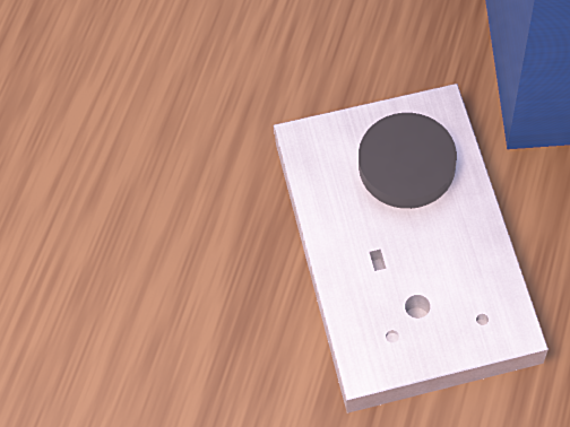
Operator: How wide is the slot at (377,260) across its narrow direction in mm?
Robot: about 6 millimeters
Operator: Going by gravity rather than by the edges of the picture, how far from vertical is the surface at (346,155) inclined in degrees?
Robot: about 90 degrees
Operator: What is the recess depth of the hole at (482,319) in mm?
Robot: about 7 millimeters
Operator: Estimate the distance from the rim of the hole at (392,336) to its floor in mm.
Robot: about 4 millimeters
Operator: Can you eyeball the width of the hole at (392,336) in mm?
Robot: about 6 millimeters
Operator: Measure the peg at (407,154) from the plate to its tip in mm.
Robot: about 10 millimeters
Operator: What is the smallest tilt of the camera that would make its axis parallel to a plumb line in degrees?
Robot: about 27 degrees
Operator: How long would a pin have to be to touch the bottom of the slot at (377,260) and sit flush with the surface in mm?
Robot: about 11 millimeters
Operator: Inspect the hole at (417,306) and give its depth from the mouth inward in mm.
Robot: about 16 millimeters
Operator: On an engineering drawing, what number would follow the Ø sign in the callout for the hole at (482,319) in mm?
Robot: about 6 millimeters
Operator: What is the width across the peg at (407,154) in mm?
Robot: about 47 millimeters
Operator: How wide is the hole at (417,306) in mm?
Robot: about 12 millimeters
